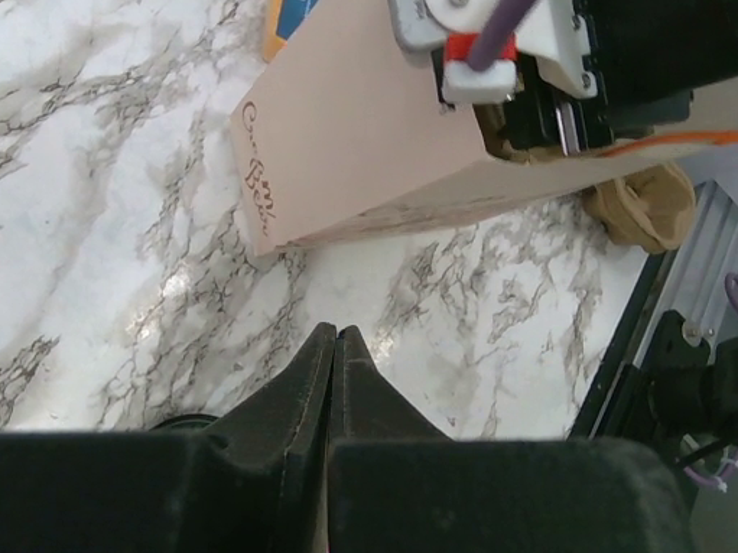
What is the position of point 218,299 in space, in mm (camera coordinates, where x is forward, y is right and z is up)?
(411, -110, -17)

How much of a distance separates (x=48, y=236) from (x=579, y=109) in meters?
0.34

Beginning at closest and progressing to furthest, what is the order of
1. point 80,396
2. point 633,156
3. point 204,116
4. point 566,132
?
1. point 566,132
2. point 633,156
3. point 80,396
4. point 204,116

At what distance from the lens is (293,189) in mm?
342

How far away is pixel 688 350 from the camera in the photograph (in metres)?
0.61

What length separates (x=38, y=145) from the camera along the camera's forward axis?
381 millimetres

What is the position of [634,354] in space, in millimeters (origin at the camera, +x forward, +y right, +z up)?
(583, 272, -80)

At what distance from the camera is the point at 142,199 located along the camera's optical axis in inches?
15.87

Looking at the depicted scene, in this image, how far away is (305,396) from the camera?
0.309ft

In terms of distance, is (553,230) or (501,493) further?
(553,230)

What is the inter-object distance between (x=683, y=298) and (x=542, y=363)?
0.753ft

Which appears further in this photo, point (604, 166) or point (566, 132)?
point (604, 166)

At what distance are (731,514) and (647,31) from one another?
1.925ft

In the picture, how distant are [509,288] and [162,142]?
327mm

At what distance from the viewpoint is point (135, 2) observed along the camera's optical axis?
0.43 meters

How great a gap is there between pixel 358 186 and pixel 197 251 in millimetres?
182

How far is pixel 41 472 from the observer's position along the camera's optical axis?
1.29 inches

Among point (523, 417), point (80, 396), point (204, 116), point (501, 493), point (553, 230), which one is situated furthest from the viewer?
point (553, 230)

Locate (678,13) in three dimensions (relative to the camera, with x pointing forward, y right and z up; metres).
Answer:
(0.181, 0.100, 0.085)

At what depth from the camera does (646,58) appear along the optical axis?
193 mm

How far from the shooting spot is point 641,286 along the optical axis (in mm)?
615

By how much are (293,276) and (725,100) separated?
29.9 cm
